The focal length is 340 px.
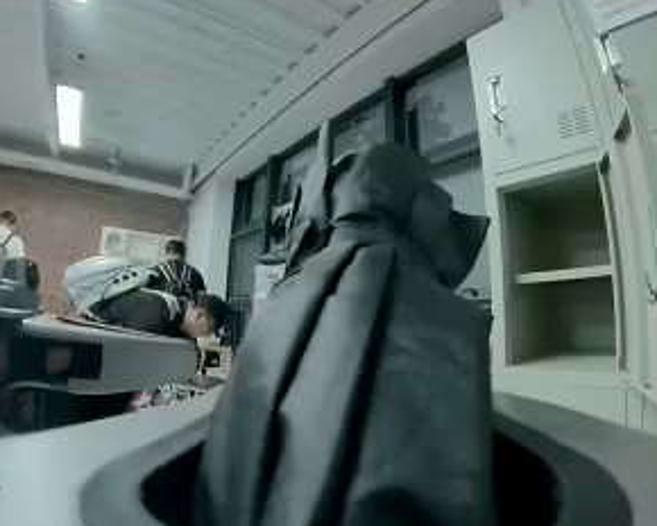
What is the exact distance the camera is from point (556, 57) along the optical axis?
609 mm

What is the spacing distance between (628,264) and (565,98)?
0.393m

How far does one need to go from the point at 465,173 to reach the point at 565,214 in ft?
2.653

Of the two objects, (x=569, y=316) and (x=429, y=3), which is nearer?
(x=569, y=316)

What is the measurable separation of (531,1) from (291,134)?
2.274m

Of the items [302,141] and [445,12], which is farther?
[302,141]

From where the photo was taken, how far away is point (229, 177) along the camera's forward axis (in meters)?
4.034

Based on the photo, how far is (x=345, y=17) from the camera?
188.9 centimetres

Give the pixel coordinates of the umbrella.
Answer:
(345,375)

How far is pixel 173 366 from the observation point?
19.5 centimetres

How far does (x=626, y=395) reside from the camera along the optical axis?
49.2 cm

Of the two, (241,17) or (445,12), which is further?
(241,17)

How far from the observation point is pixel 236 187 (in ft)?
13.349

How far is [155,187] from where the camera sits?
4.189 meters

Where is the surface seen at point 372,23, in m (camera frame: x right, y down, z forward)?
(0.248, -1.443, 1.759)

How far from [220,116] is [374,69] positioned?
1813mm

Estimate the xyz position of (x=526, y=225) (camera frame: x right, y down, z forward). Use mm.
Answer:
(553, -96, 859)

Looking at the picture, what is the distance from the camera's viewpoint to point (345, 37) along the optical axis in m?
1.951
